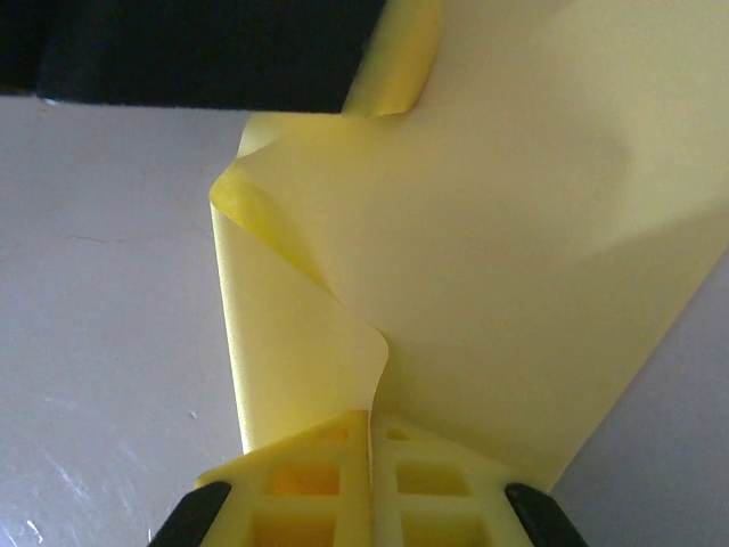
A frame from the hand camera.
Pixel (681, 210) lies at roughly 0.079 meters from the camera.
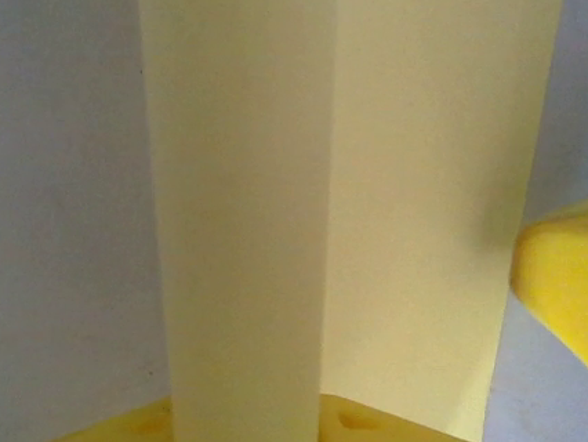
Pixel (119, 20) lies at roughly 0.067 meters from the camera.
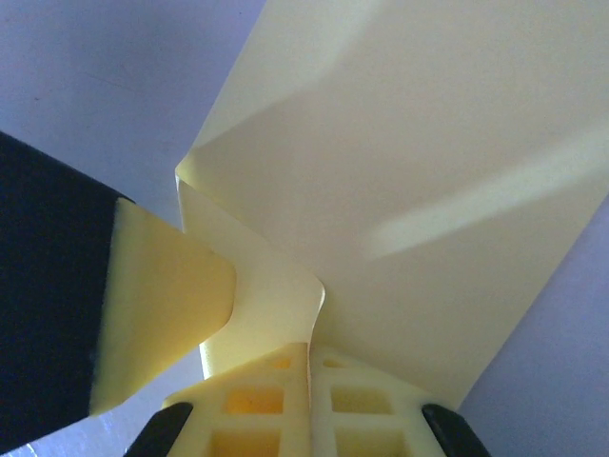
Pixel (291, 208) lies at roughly 0.102 meters from the camera.
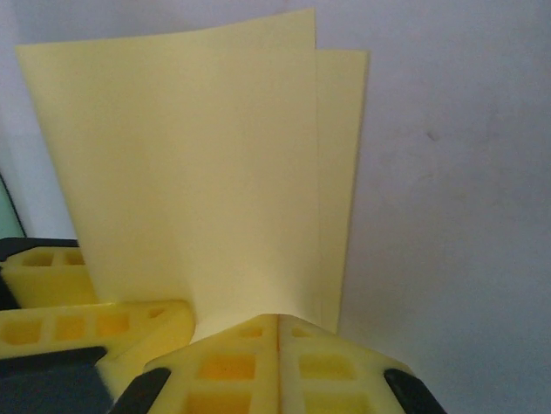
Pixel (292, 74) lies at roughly 0.075 meters from the camera.
